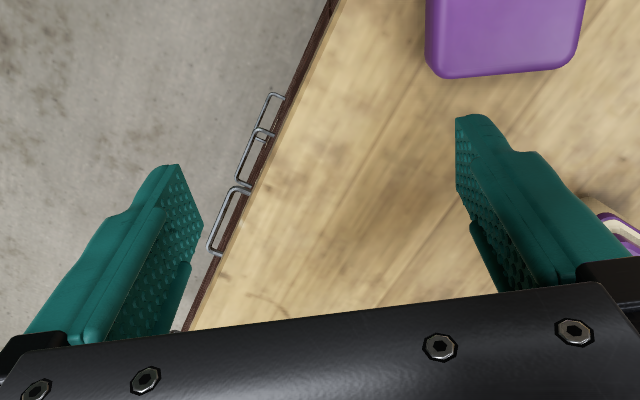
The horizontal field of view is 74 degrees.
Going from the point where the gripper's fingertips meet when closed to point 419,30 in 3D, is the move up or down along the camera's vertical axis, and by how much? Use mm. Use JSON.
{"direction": "up", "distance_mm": 131}

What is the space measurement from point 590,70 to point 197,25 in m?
1.080

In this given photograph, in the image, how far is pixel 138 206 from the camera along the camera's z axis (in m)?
0.128

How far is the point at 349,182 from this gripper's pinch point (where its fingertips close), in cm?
27.5

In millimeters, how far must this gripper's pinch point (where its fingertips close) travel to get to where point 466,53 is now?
228

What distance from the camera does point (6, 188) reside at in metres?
1.476

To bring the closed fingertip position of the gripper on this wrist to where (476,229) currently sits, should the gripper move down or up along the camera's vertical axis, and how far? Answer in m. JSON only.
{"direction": "down", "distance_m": 0.018}

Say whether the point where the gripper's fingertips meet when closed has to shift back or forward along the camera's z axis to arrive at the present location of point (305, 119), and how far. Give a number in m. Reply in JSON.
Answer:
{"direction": "forward", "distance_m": 0.241}

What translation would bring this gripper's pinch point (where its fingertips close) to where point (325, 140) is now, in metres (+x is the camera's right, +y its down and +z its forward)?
(0.005, -0.047, 0.251)

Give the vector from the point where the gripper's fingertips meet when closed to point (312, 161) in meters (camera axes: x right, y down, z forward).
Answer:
(-0.007, -0.028, 0.262)

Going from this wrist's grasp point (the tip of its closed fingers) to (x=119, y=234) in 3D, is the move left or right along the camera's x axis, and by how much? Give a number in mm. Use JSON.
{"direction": "left", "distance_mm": 54}

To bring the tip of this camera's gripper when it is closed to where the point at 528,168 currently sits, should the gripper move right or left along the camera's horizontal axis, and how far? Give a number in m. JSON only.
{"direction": "right", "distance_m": 0.052}

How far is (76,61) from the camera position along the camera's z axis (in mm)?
1255

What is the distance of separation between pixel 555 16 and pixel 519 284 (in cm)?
28.7

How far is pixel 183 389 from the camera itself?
2.41 inches

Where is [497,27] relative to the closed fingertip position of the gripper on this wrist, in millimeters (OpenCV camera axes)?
(130, -118, 161)

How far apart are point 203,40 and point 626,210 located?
1116mm

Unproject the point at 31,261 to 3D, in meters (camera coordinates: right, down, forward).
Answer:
(-1.104, 0.235, 1.637)

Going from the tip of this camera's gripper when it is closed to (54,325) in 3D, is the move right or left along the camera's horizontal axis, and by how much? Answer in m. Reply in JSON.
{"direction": "left", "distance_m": 0.056}

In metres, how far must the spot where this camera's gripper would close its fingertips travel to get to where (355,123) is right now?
0.252
